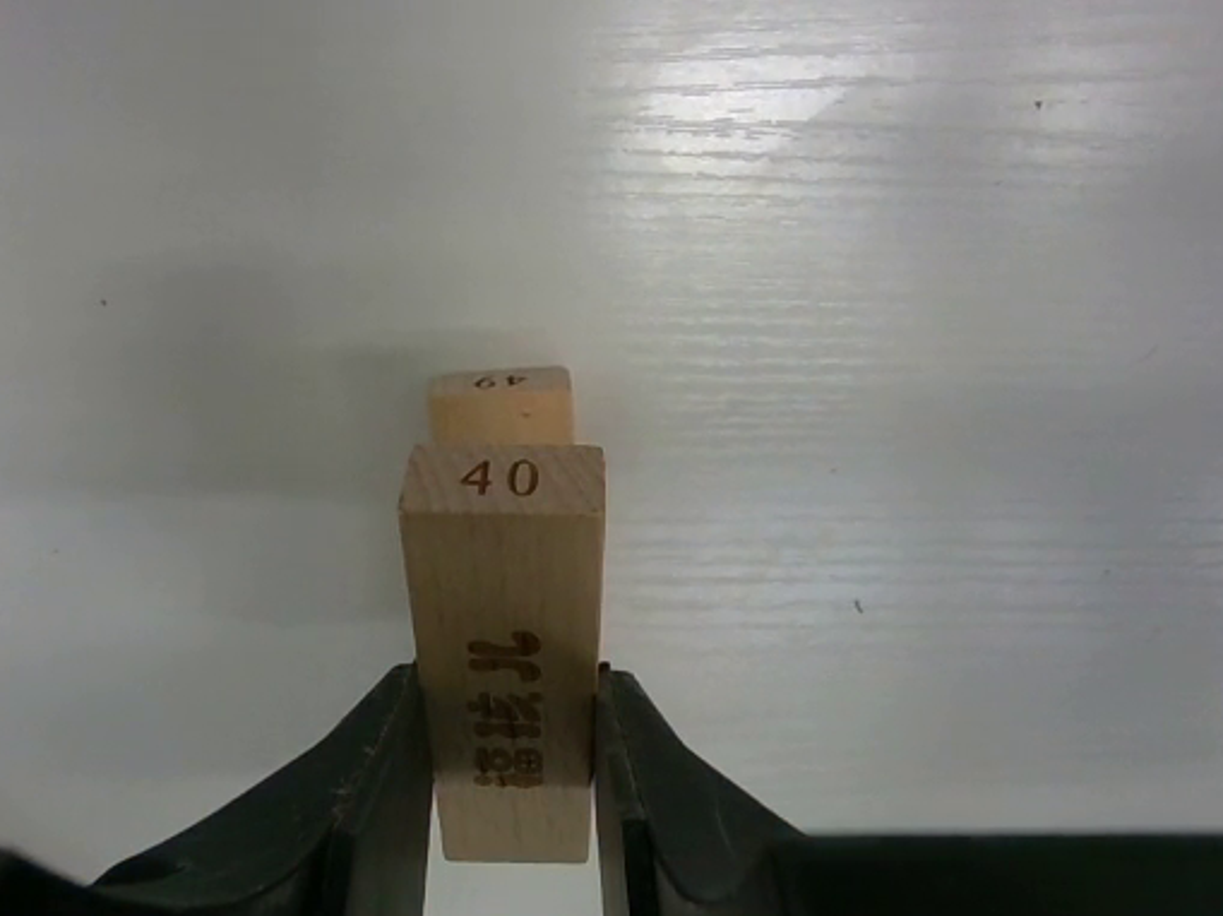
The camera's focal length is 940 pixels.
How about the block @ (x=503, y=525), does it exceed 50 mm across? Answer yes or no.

no

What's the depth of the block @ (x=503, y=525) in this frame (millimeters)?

Depth: 113 mm.

